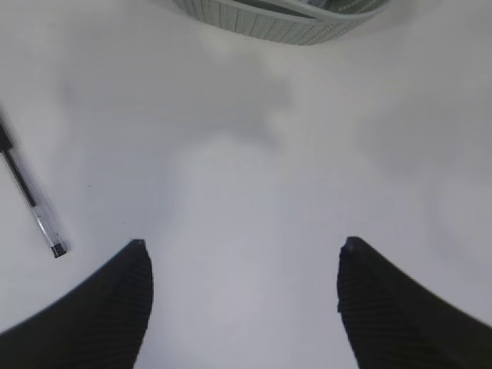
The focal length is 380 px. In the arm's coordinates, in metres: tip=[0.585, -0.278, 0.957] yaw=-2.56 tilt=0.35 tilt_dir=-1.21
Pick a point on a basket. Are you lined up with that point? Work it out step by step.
Basket: pixel (294, 22)
Where the gripper would land: (222, 185)
Error right in the image ~ 0.039 m
Error up in the image ~ 0.100 m
Image right, in the arm's axes = (cos(yaw), sin(yaw)) = (cos(-2.56), sin(-2.56)) = (-0.836, -0.549)
Image up, in the arm's axes = (-sin(yaw), cos(yaw)) = (0.549, -0.836)
Move = error right * image right + error up * image up = 0.039 * (-0.836, -0.549) + 0.100 * (0.549, -0.836) = (0.022, -0.105) m
New position = tip + move = (0.585, -0.278) + (0.022, -0.105) = (0.607, -0.383) m
Length of the move = sqrt(0.022**2 + (-0.105)**2) = 0.107 m
Lined up (within 0.02 m)? 0.107 >= 0.02, so no
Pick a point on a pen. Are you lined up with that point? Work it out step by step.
Pen: pixel (44, 222)
Where the gripper would land: (222, 185)
Error right in the image ~ -0.126 m
Error up in the image ~ -0.025 m
Image right, in the arm's axes = (cos(yaw), sin(yaw)) = (cos(-2.56), sin(-2.56)) = (-0.836, -0.549)
Image up, in the arm's axes = (-sin(yaw), cos(yaw)) = (0.549, -0.836)
Move = error right * image right + error up * image up = -0.126 * (-0.836, -0.549) + (-0.025) * (0.549, -0.836) = (0.092, 0.090) m
New position = tip + move = (0.585, -0.278) + (0.092, 0.090) = (0.677, -0.188) m
Length of the move = sqrt(0.092**2 + 0.090**2) = 0.129 m
Lined up (within 0.02 m)? 0.129 >= 0.02, so no
